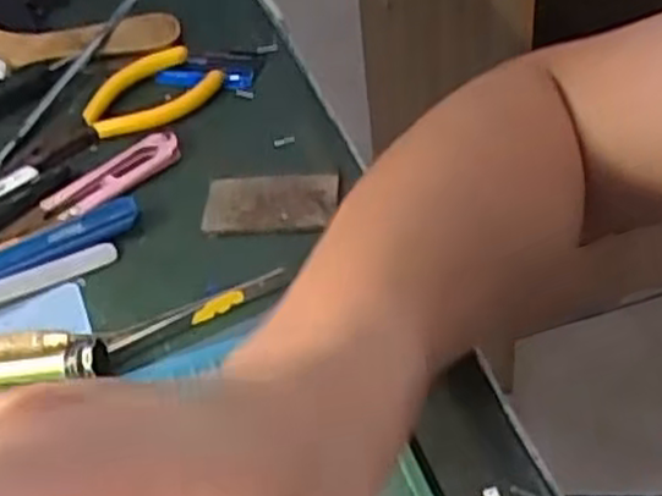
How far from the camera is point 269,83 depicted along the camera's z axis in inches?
19.25

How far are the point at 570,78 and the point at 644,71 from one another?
0.03m

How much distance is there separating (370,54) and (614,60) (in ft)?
3.25

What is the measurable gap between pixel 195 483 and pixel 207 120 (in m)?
0.34

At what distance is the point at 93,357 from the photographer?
337 millimetres

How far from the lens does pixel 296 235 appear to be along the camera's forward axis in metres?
0.41

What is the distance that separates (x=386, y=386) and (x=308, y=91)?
0.976ft

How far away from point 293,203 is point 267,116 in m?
0.08

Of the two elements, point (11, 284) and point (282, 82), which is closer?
point (11, 284)

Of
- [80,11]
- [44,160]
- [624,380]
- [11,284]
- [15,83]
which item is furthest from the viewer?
[624,380]

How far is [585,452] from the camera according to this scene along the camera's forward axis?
1.19m

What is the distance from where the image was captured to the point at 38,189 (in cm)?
43.4

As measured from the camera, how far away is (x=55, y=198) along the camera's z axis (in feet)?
1.42

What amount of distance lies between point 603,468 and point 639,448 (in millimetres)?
56

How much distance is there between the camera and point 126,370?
35.1cm

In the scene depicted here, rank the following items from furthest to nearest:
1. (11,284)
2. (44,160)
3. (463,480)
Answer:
1. (44,160)
2. (11,284)
3. (463,480)

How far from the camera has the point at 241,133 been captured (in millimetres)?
464

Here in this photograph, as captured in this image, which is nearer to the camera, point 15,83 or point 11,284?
point 11,284

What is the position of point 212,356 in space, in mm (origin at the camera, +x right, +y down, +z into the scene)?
(-45, 42, 350)

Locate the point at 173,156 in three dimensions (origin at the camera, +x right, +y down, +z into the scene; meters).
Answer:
(-0.076, -0.044, 0.446)

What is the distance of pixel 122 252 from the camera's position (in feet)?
1.33

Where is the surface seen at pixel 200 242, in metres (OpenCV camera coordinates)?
(-0.057, -0.002, 0.404)
